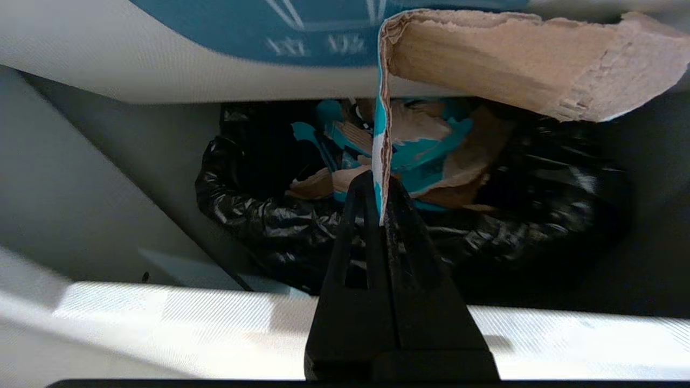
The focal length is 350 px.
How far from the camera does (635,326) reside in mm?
136

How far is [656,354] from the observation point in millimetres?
134

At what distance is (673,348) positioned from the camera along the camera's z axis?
13.2cm

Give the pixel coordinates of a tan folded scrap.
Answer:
(512, 59)

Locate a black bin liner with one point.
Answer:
(259,227)
